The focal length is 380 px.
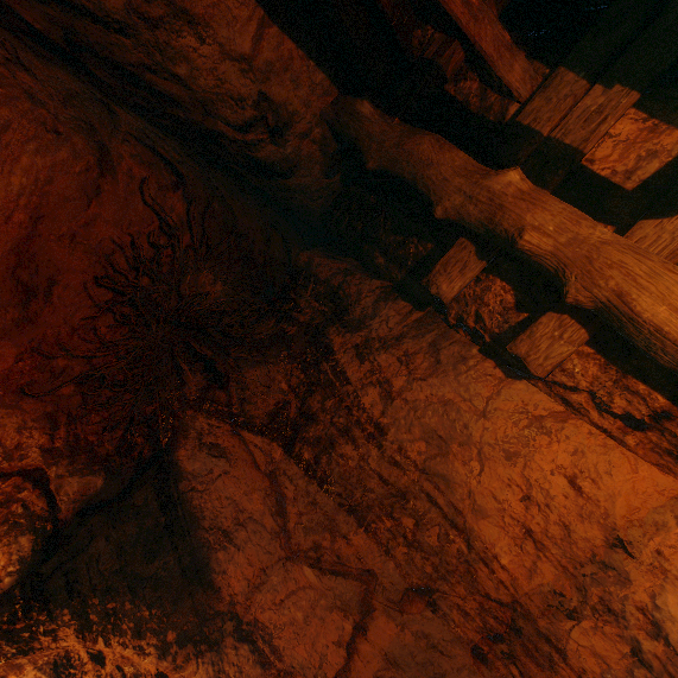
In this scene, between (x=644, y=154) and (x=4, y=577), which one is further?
(x=4, y=577)

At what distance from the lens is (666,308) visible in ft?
5.15

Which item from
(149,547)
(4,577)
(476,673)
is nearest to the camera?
(476,673)

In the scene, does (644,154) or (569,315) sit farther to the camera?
(644,154)

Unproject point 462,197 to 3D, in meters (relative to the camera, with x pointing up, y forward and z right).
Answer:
(0.80, 2.21, 0.70)

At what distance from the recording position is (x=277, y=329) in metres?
3.43

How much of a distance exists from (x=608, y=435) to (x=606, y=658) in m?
1.14

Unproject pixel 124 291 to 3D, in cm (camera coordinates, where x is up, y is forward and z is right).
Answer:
(30, 240, -138)

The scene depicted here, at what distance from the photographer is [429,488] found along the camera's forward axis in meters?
2.58

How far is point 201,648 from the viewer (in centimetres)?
302

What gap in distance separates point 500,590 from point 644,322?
175 cm

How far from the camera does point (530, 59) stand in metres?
2.55

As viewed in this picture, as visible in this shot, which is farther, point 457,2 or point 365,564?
point 365,564

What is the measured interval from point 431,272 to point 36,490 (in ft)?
10.3

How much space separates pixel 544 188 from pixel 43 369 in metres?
3.28

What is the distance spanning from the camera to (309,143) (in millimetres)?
3006

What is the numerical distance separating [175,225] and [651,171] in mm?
2826

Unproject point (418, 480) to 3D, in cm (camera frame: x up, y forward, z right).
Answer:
(-98, 262, 55)

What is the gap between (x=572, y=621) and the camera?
6.73 feet

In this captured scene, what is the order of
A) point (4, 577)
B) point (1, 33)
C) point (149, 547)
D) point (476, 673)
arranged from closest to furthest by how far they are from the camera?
1. point (1, 33)
2. point (476, 673)
3. point (4, 577)
4. point (149, 547)

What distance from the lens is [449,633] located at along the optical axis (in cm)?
244

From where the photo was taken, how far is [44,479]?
2.62 m

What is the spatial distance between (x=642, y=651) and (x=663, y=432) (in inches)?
42.2
